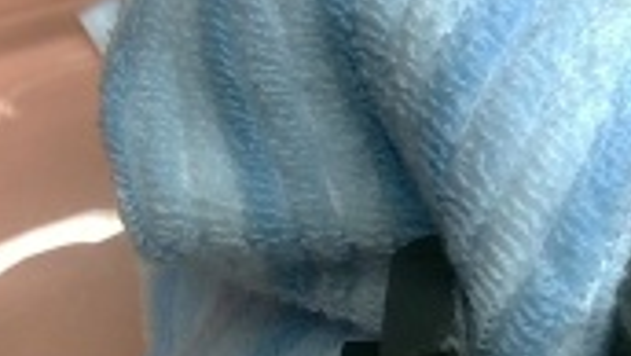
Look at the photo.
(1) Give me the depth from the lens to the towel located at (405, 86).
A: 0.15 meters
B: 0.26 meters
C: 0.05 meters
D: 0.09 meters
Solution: D
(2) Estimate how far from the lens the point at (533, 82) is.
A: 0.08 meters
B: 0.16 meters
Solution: A
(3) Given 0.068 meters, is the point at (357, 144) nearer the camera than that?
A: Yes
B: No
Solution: B
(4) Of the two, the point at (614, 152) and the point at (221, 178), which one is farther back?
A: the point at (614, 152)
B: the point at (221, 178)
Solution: B
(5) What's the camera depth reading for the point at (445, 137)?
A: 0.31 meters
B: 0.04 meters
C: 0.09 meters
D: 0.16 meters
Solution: C
